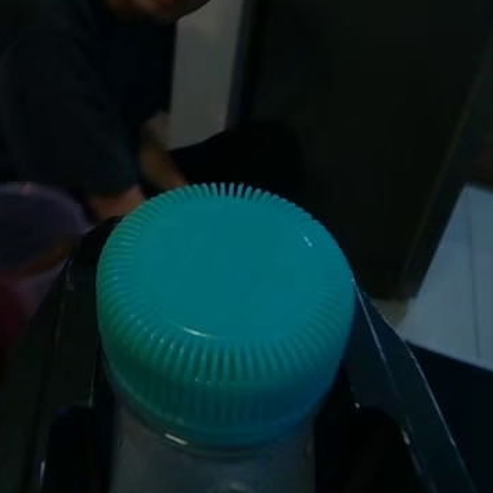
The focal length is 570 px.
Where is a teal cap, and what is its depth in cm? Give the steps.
Pixel: (227, 291)
Edge pixels: (99, 316), (352, 316)
Size in pixels = 352 - 99 = 253 px
Physical size ~ 2.9 cm
Distance = focal length * physical size / size in pixels = 570 * 2.9 / 253 = 6.5 cm
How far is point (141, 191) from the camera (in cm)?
88.2
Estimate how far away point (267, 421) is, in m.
0.06
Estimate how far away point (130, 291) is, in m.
0.06
